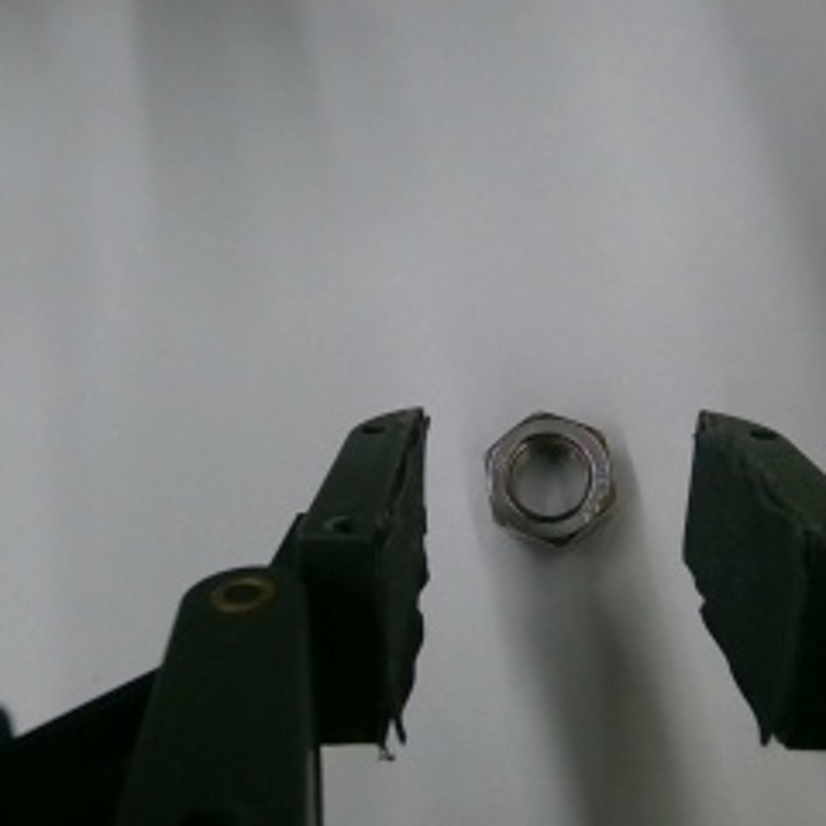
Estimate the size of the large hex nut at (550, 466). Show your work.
Real size ≈ 2.3 cm
Endpoints: (550, 414), (550, 545)
Size in the image = 545 − 414 = 131 px
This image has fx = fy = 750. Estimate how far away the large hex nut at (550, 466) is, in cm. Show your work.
Distance from the camera = focal length × real size / size in the image = 750 × 2.3 / 131 = 13.2 cm
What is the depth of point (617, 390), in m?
0.143
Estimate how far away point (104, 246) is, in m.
0.165
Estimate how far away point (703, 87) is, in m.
0.159
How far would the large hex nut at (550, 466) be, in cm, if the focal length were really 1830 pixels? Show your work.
Distance from the camera = focal length × real size / size in the image = 1830 × 2.3 / 131 = 32.1 cm
